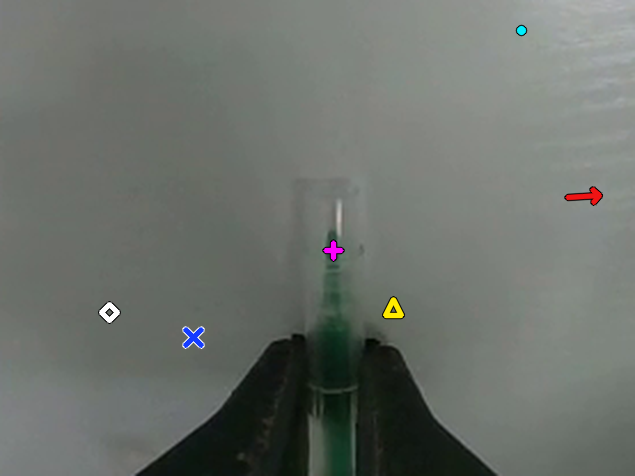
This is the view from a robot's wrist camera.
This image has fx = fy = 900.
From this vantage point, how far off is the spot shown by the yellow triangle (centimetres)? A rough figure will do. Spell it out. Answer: Fifteen centimetres
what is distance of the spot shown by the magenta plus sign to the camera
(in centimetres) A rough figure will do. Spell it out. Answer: Fourteen centimetres
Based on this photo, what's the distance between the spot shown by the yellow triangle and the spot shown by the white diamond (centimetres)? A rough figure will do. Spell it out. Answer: Five centimetres
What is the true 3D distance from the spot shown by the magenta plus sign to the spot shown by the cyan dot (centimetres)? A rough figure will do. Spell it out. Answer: Four centimetres
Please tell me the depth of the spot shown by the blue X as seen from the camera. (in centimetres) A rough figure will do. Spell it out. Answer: Fifteen centimetres
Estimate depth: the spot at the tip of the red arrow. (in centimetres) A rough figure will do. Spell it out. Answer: Thirteen centimetres
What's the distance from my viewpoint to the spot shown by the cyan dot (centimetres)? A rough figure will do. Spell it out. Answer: Thirteen centimetres
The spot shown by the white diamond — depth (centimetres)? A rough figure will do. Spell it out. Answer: Fifteen centimetres
